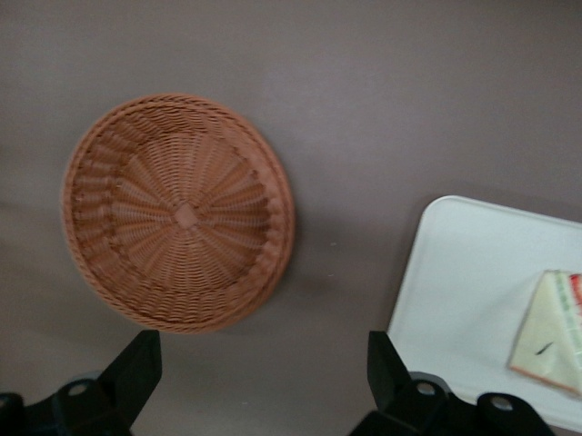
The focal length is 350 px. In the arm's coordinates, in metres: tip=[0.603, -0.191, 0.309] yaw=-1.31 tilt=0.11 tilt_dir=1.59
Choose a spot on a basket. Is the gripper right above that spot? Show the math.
Basket: at (177, 214)
Where the gripper would land: (308, 230)
Error right in the picture ≈ -0.171 m
Error up in the picture ≈ 0.022 m
Picture right, in the arm's axes = (cos(yaw), sin(yaw)) = (cos(-1.31), sin(-1.31)) = (0.258, -0.966)
Picture up, in the arm's axes = (-sin(yaw), cos(yaw)) = (0.966, 0.258)
Move = error right × picture right + error up × picture up = -0.171 × (0.258, -0.966) + 0.022 × (0.966, 0.258) = (-0.023, 0.171) m
New position = tip + move = (0.603, -0.191) + (-0.023, 0.171) = (0.580, -0.020) m
Length of the move = √((-0.023)² + 0.171²) = 0.173 m
Lined up (within 0.02 m)? 0.173 ≥ 0.02, so no
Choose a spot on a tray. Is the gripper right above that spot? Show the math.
Tray: at (454, 300)
Where the gripper would land: (308, 230)
Error right in the picture ≈ 0.190 m
Error up in the picture ≈ -0.093 m
Picture right, in the arm's axes = (cos(yaw), sin(yaw)) = (cos(-1.31), sin(-1.31)) = (0.258, -0.966)
Picture up, in the arm's axes = (-sin(yaw), cos(yaw)) = (0.966, 0.258)
Move = error right × picture right + error up × picture up = 0.190 × (0.258, -0.966) + (-0.093) × (0.966, 0.258) = (-0.041, -0.208) m
New position = tip + move = (0.603, -0.191) + (-0.041, -0.208) = (0.562, -0.399) m
Length of the move = √((-0.041)² + (-0.208)²) = 0.212 m
Lined up (within 0.02 m)? 0.212 ≥ 0.02, so no
